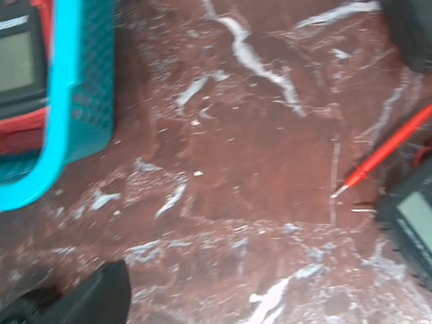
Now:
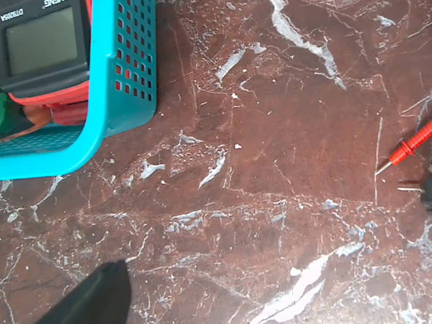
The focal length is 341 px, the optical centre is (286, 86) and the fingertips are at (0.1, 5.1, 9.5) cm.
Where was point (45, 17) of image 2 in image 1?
out of view
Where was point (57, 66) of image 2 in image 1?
[8, 93]
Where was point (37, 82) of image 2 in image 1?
out of view
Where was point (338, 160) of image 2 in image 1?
[297, 185]
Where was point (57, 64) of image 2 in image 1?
[9, 90]
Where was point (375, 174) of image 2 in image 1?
[332, 197]
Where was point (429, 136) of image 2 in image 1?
[380, 160]
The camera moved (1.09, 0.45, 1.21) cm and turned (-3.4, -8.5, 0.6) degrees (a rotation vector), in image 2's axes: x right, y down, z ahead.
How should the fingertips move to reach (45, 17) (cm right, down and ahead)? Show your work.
Same point in image 1: out of view, so can't triangulate
Depth ≈ 23.6 cm
Right of the camera ≈ -16.7 cm
Down from the camera ≈ -4.4 cm
From the fingertips = (right, down, depth) − fingertips = (-16.7, -4.4, 23.6) − (0.1, 5.1, 9.5) = (-16.8, -9.5, 14.1) cm
Between the fingers? no
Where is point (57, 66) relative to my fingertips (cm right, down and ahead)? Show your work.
Same point in image 1: (8, 93)
Lens distortion: small
With the camera's turn undone = (8, 93) rotated by (3.4, 8.5, -0.6) degrees = (84, 75)
Disparity in x = 84 − 57 = 27 px
Pixels from centre = 84 − 286 = -202 px
Depth = (focal length × move right − pixels from centre × move ahead) ÷ disparity = (341 × 1.09 − (-202) × 1.21) ÷ 27 = (371.69 − (-244.42)) ÷ 27 = 616.11 ÷ 27 = 22.8 cm
Right of the camera ≈ -15.4 cm
Down from the camera ≈ -1.2 cm
From the fingertips = (right, down, depth) − fingertips = (-15.4, -1.2, 22.8) − (0.1, 5.1, 9.5) = (-15.5, -6.3, 13.3) cm
Between the fingers? no
